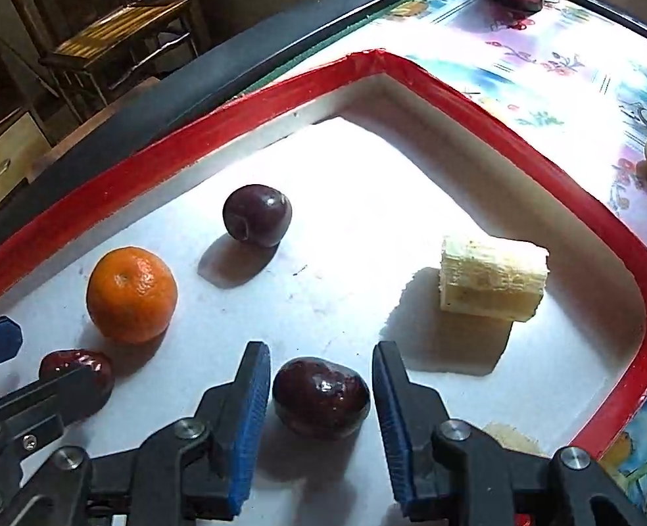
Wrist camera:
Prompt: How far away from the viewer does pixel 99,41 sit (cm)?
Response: Pixel 99,41 sits about 93.9 cm away.

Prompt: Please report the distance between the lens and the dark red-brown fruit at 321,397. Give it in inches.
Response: The camera is 4.3 in from the dark red-brown fruit at 321,397.

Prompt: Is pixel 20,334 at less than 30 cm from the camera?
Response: yes

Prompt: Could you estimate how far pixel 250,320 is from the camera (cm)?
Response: It's roughly 15.0 cm from the lens.

